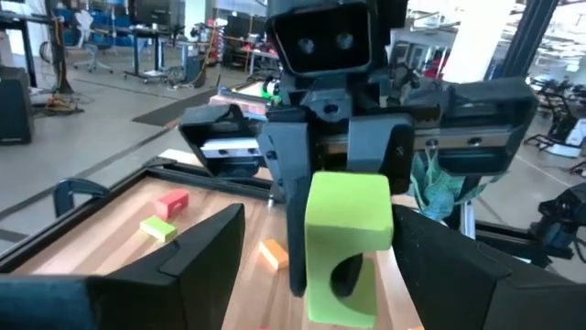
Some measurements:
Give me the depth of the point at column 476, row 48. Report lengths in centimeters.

Around 362.8 centimeters

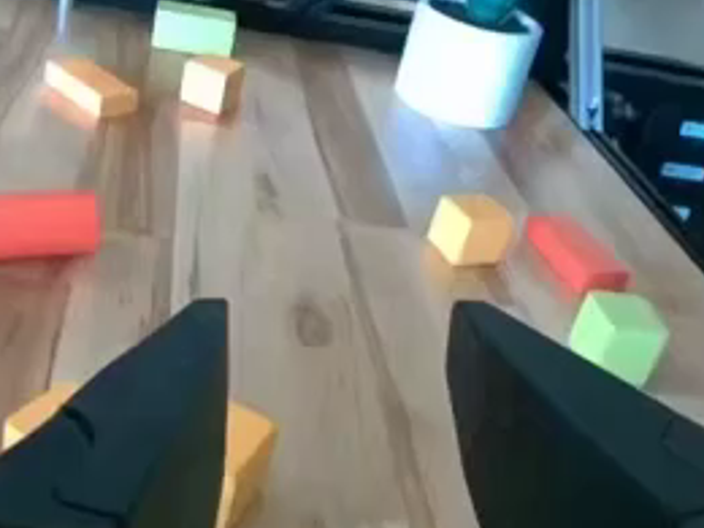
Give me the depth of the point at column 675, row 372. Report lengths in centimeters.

Around 45.1 centimeters

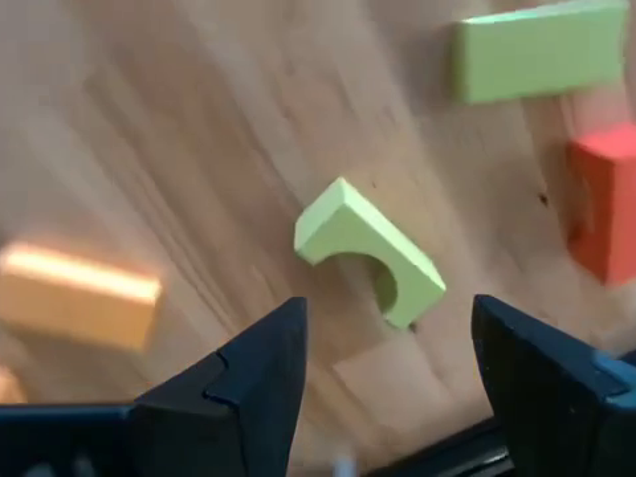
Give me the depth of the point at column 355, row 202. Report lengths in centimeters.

Around 17.0 centimeters

